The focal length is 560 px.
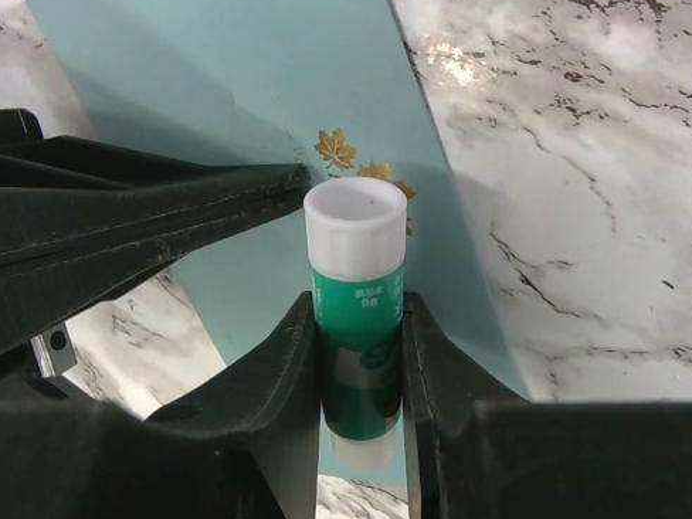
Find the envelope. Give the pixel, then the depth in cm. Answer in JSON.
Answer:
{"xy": [214, 44], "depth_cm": 14.1}

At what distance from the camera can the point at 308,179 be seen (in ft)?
0.48

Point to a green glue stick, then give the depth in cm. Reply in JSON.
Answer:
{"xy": [356, 299], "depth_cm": 10.9}

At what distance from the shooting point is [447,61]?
0.374ft

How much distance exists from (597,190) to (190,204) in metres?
0.09

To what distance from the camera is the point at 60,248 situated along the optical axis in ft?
0.40

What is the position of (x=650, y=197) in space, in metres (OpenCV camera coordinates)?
(0.062, -0.012, 0.107)

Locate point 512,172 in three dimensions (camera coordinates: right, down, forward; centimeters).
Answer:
(3.7, -1.9, 11.9)

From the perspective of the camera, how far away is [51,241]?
0.12 metres

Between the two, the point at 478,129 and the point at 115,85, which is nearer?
the point at 478,129

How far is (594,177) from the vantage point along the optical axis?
111 millimetres

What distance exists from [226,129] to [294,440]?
90mm

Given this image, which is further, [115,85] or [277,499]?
[115,85]

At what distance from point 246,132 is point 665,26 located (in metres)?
0.10

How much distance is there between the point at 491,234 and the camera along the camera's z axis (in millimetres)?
130

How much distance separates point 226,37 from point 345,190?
0.194 ft

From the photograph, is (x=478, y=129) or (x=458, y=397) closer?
(x=458, y=397)

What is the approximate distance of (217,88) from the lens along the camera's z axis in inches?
5.81

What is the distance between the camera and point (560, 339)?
135 mm
